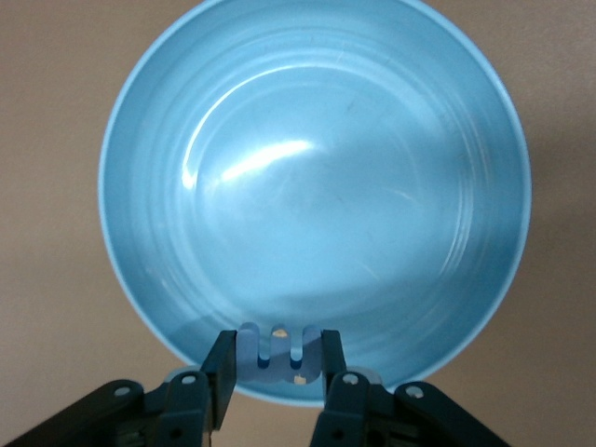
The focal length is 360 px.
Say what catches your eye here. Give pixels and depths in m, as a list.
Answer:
- small blue foam letter (276,357): 0.148 m

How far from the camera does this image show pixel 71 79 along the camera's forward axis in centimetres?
19.4

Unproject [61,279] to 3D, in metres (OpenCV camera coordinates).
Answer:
(-0.146, 0.032, 0.218)

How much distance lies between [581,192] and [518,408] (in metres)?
0.120

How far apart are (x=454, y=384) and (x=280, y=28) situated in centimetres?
20.5

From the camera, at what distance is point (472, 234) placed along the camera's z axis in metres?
0.172

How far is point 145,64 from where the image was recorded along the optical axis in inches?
6.35

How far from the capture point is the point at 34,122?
20.1cm

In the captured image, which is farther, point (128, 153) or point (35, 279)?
point (35, 279)

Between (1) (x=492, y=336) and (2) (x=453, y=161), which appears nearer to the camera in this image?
(2) (x=453, y=161)

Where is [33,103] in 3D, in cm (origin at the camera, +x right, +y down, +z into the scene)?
(-14.9, -6.9, 20.0)

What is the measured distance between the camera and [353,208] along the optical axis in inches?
7.19

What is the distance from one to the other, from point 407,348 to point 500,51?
0.149m

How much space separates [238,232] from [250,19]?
0.334 feet

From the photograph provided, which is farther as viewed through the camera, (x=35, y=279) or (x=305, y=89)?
(x=35, y=279)

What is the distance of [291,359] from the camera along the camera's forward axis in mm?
150

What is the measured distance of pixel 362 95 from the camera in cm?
17.2

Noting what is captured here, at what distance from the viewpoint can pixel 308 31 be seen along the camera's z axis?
0.165 metres
